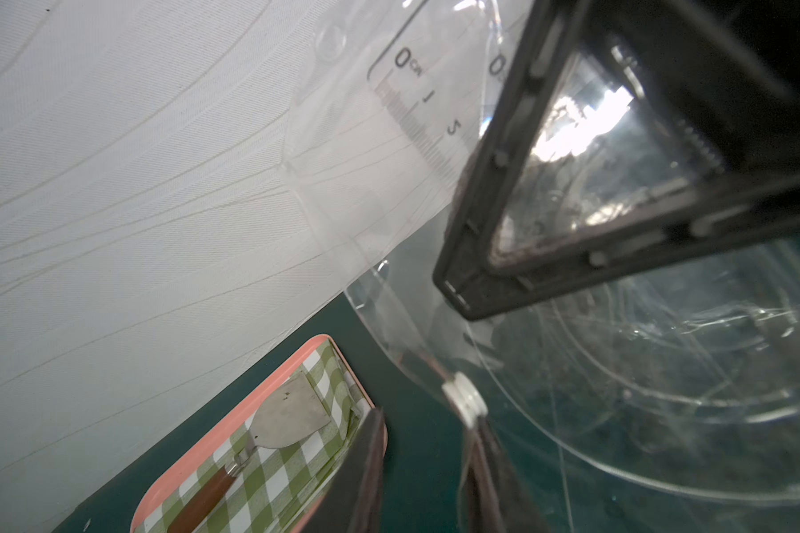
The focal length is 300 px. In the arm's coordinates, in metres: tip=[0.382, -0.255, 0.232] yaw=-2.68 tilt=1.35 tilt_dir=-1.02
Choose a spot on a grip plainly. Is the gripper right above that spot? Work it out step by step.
Grip plainly: pixel (202, 502)
Going straight down, the gripper lands: below the image
Offset right in the image: about -0.346 m
Offset up in the image: about 0.050 m
Image right, in the arm's axes = (cos(yaw), sin(yaw)) = (cos(-2.68), sin(-2.68)) = (-0.895, -0.445)
Image up, in the arm's axes = (-sin(yaw), cos(yaw)) = (0.445, -0.895)
Move = offset right * image right + offset up * image up = -0.346 * (-0.895, -0.445) + 0.050 * (0.445, -0.895) = (0.332, 0.109) m
New position = tip + move = (0.382, -0.255) + (0.332, 0.109) = (0.714, -0.146) m
Distance to move = sqrt(0.332^2 + 0.109^2) = 0.349 m
Lined up (within 0.02 m)? 0.349 >= 0.02, so no
